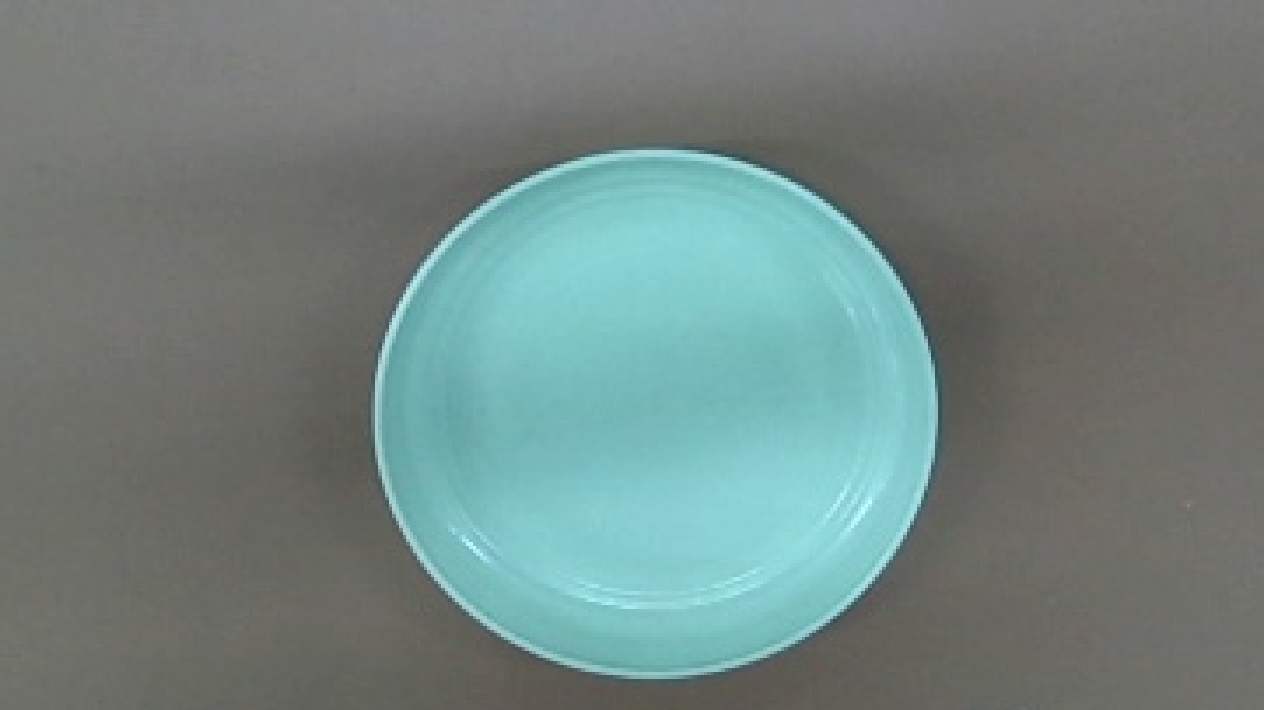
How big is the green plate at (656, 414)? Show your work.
Physical size ≈ 19.6 cm
Opposite edges: (376, 414), (936, 414)
Apparent size = 936 - 376 = 560 px
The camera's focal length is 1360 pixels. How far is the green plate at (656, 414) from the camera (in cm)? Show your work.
Depth = focal length × physical size / apparent size = 1360 × 19.6 / 560 = 47.6 cm
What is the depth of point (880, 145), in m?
0.48
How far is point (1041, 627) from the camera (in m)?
0.52
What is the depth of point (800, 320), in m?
0.49
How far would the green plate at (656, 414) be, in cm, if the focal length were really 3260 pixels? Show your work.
Depth = focal length × physical size / apparent size = 3260 × 19.6 / 560 = 114.1 cm
